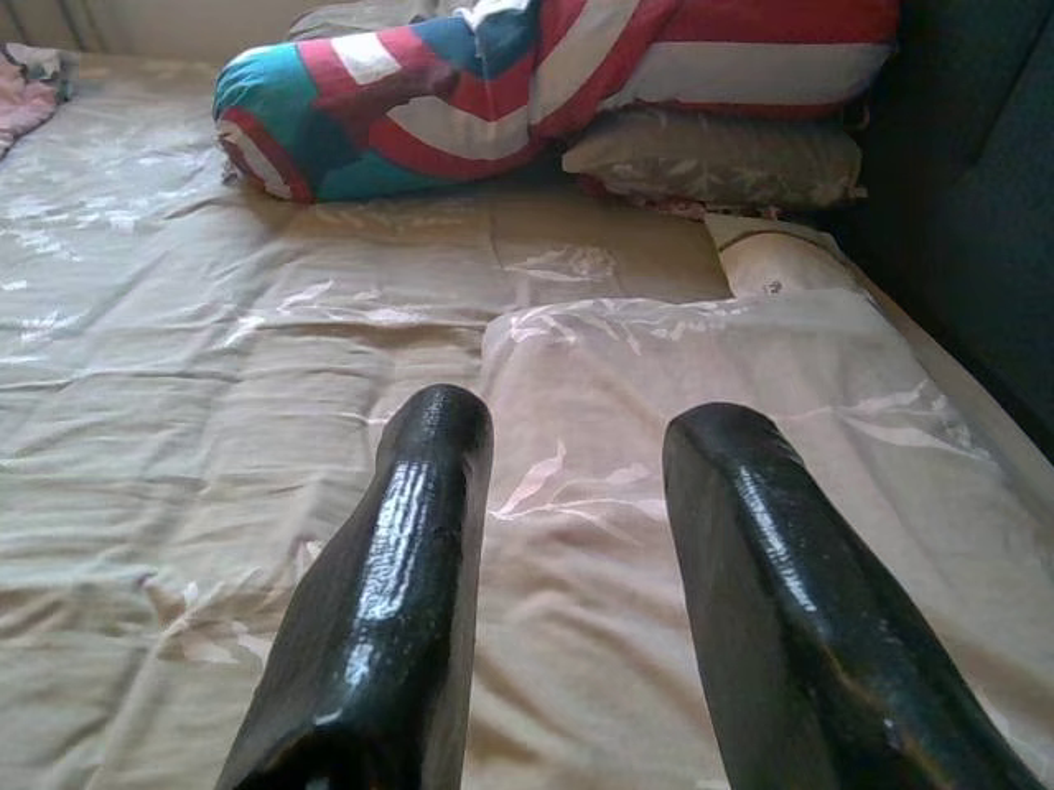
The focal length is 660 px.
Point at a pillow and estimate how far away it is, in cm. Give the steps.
Position in the image: (649, 152)
Edge pixels: (571, 148), (858, 172)
Apparent size = √((858 − 571)² + (172 − 148)²) = 288 px
Real size ≈ 39.3 cm
Distance = focal length × real size / apparent size = 660 × 39.3 / 288 = 90.1 cm
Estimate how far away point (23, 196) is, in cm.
81.4
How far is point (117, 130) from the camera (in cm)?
98.0
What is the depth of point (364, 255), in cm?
79.5
